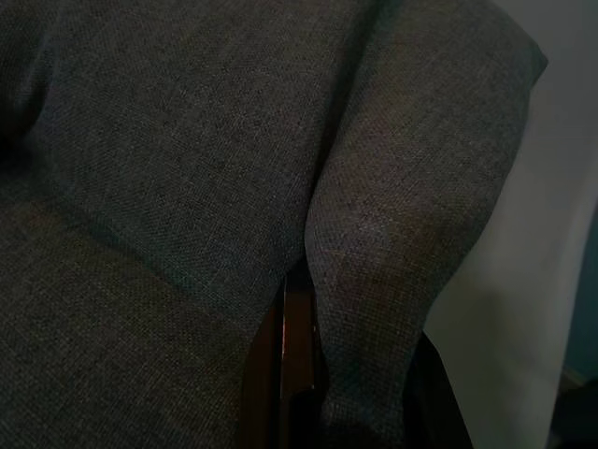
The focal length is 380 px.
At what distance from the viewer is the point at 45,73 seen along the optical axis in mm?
114

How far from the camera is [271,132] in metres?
0.098

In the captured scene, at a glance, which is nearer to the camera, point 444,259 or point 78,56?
point 444,259

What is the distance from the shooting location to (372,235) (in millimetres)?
75

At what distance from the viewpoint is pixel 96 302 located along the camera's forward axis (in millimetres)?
93

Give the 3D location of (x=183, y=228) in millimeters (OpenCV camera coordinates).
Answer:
(-30, 2, 98)

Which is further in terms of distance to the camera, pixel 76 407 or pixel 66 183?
pixel 66 183

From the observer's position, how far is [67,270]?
98mm

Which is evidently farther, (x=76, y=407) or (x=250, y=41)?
(x=250, y=41)

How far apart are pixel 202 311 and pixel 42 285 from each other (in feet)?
0.131

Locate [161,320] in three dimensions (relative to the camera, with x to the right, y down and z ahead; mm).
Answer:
(-34, 25, 93)

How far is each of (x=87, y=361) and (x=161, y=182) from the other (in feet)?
0.150

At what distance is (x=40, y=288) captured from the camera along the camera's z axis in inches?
3.67

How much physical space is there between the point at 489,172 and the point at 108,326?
9.6 cm

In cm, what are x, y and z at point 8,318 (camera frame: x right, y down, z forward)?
(-6.7, 2.3, 8.7)

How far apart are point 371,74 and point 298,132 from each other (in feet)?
0.087

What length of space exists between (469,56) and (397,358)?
0.277ft

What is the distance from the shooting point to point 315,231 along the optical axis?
0.083m

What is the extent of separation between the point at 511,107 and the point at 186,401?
10.7 cm

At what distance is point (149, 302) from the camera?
0.313 feet

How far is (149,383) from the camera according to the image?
81 millimetres
